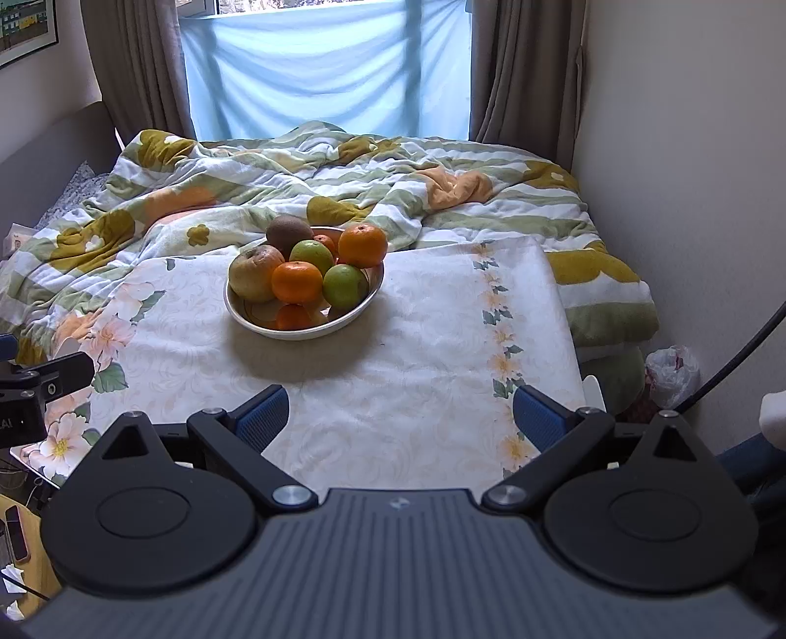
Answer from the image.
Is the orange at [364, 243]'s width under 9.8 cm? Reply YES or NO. YES
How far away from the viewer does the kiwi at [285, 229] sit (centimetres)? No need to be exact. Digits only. 44
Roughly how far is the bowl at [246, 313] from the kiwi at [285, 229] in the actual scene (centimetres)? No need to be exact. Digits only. 12
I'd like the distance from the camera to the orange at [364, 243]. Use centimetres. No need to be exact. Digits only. 41
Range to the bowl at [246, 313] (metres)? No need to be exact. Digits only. 0.40
